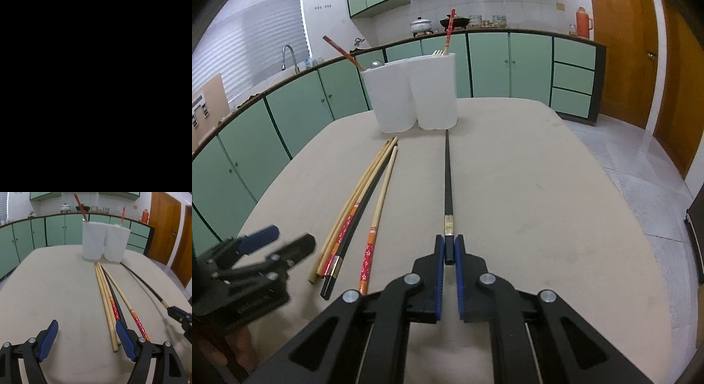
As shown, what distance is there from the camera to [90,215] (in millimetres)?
1351

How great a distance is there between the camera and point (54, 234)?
64.86 inches

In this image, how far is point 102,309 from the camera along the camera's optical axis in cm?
16.2

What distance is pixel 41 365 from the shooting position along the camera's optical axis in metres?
0.076

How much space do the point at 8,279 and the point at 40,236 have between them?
6.113ft

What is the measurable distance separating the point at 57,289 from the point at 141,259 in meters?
0.380

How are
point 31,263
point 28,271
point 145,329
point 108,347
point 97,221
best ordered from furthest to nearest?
point 97,221
point 31,263
point 28,271
point 145,329
point 108,347

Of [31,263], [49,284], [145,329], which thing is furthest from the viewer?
[31,263]

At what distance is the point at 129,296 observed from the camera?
0.640ft

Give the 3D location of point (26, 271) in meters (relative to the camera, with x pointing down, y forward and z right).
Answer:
(-0.054, 0.225, -0.199)

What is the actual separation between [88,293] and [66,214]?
1.897 meters

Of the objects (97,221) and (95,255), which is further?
(97,221)

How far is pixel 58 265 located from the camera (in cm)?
26.0

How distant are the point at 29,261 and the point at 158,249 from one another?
8.615 feet

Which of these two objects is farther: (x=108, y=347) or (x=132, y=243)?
(x=132, y=243)

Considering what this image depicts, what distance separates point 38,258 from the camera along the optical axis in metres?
0.290

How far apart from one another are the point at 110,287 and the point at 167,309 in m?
0.131

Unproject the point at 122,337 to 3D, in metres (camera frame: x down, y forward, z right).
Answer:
(0.052, 0.091, 0.029)

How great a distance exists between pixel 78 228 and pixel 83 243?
1617 millimetres

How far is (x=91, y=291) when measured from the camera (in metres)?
0.191

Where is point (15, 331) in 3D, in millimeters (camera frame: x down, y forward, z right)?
(67, 99, -126)

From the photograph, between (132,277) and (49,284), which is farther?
(132,277)

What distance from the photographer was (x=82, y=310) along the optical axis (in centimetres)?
15.5
